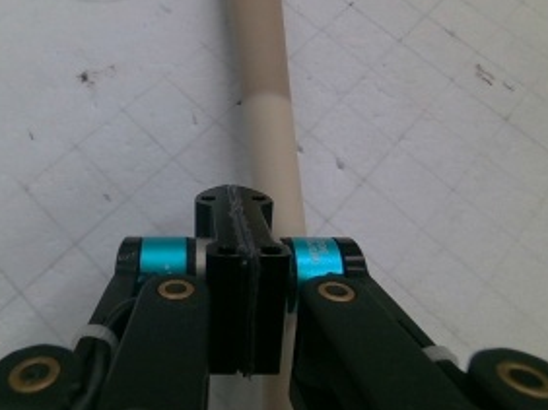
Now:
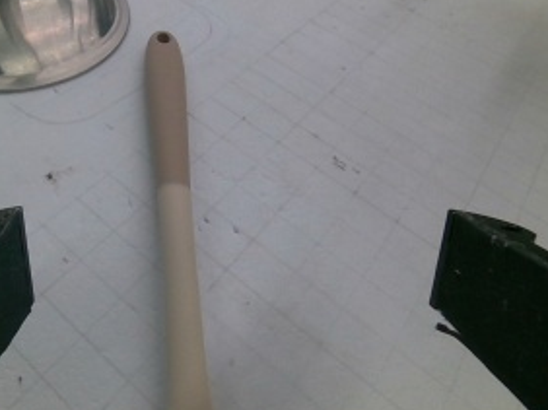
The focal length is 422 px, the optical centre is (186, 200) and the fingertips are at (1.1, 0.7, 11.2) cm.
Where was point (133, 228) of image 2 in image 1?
[199, 155]
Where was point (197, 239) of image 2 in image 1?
[299, 176]
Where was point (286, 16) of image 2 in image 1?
out of view
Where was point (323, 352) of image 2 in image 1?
[461, 344]
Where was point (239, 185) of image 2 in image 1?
[345, 101]
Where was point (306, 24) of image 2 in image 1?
out of view
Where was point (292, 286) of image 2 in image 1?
[417, 249]
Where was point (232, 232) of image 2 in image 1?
[335, 167]
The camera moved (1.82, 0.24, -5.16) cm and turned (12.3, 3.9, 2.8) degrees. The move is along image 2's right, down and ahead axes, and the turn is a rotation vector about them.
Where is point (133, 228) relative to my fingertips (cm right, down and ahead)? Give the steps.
In image 1: (199, 155)
Lens distortion: small
Corrected for the turn = (199, 155) rotated by (-12.3, -3.9, -2.8) degrees = (170, 246)
Disparity in x = 170 - 133 = 37 px
Pixels from centre = 170 - 186 = -16 px
Depth = (focal length * move right - pixels from centre * move ahead) / disparity = (422 * 1.82 - (-16) * (-5.16)) / 37 = (768.04 - 82.56) / 37 = 685.48 / 37 = 18.5 cm
Right of the camera = (x - centre x) * depth / focal length = (133 - 186) * 18.5 / 422 = -2.3 cm
Down from the camera = (y - centre y) * depth / focal length = (228 - 200) * 18.5 / 422 = 1.2 cm
Offset = (right, down, depth) - fingertips = (-2.3, 1.2, 18.5) - (1.1, 0.7, 11.2) = (-3.4, 0.5, 7.3) cm
Is that point where the fingertips would close? no
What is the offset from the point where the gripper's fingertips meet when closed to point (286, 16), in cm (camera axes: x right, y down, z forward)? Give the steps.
In image 1: out of view, so can't triangulate
Depth by eye: about 29.7 cm
Right of the camera = (x - centre x) * depth / focal length = (286 - 186) * 29.7 / 422 = 7.0 cm
Down from the camera = (y - centre y) * depth / focal length = (16 - 200) * 29.7 / 422 = -12.9 cm
Offset = (right, down, depth) - fingertips = (7.0, -12.9, 29.7) - (1.1, 0.7, 11.2) = (5.9, -13.6, 18.5) cm
Is that point where the fingertips would close? no
